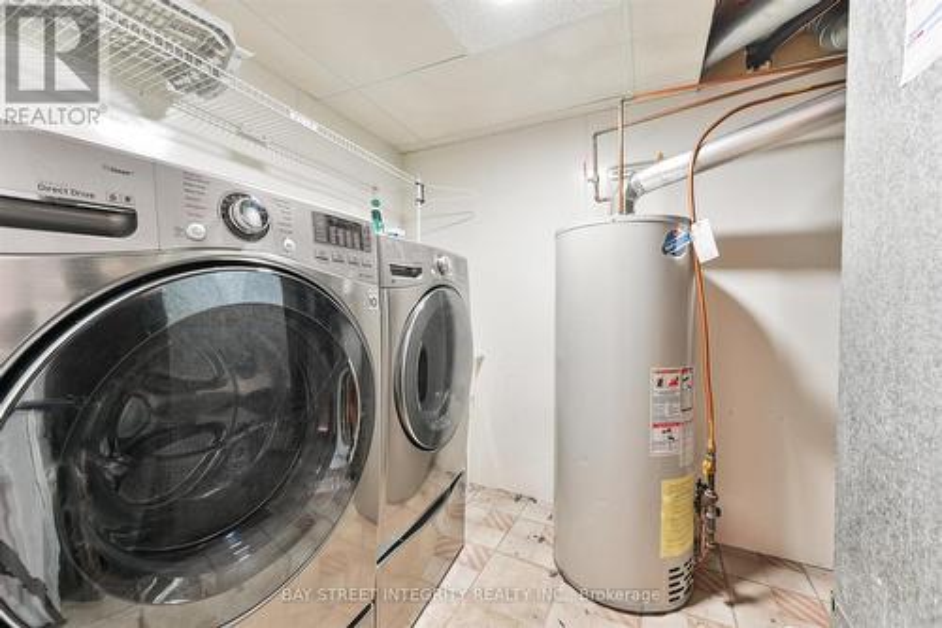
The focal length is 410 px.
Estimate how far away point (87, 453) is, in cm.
78.1
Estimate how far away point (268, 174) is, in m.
1.739
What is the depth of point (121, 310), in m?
0.769
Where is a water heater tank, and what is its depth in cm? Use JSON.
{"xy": [626, 412], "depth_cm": 149.7}
